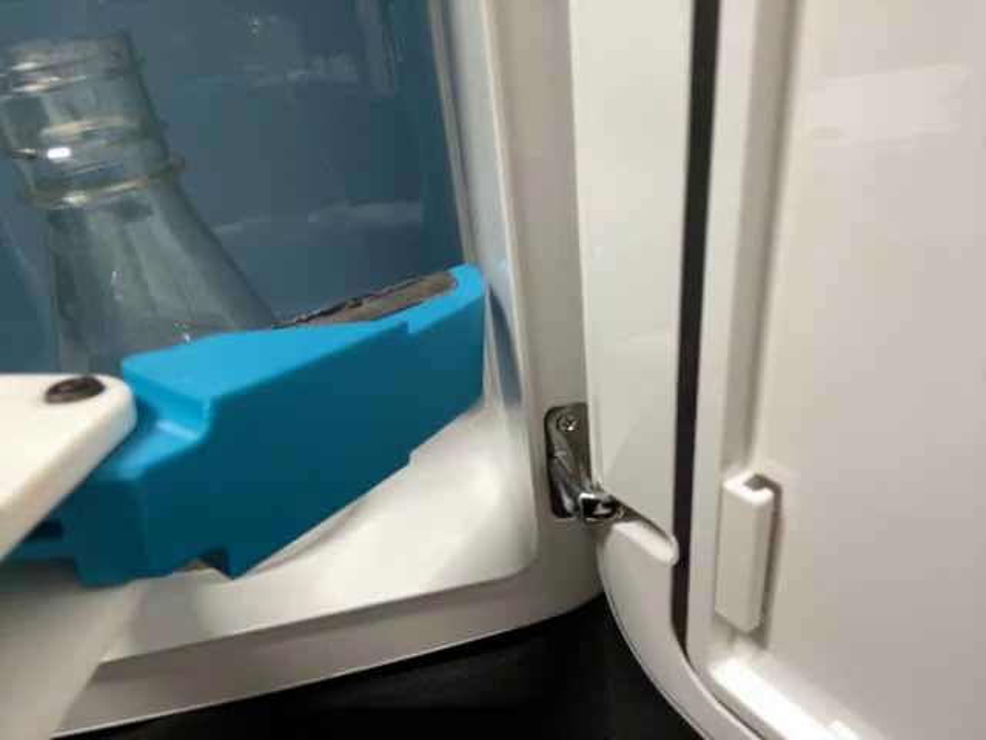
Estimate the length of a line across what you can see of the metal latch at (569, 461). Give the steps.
Actual size ≈ 2.9 cm
Endpoints: (548, 412), (597, 523)
Size in pixels = √((597 − 548)² + (523 − 412)²) = 121 px
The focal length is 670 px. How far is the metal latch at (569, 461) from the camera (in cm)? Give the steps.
Distance from the camera = focal length × actual size / size in pixels = 670 × 2.9 / 121 = 16.1 cm
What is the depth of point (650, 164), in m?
0.11
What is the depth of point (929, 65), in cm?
7.8
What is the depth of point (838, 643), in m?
0.12
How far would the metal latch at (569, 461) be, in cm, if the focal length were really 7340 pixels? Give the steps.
Distance from the camera = focal length × actual size / size in pixels = 7340 × 2.9 / 121 = 175.9 cm
